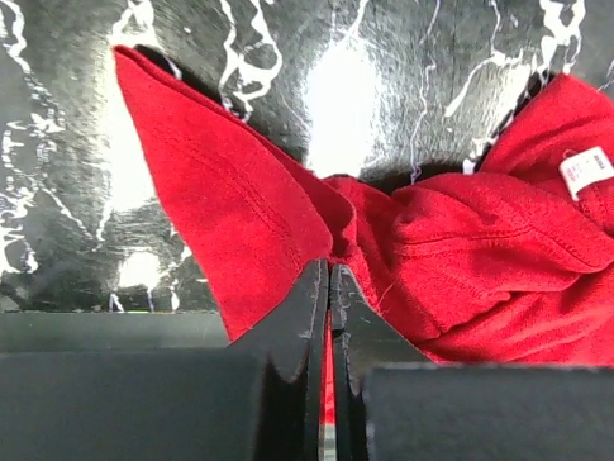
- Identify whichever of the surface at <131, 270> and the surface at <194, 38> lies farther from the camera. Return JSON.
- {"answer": "surface at <131, 270>"}
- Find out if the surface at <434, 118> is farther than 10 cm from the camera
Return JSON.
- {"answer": true}
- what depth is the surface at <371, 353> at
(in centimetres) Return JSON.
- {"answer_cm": 8.1}
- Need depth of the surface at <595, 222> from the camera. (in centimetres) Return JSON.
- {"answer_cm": 22.4}
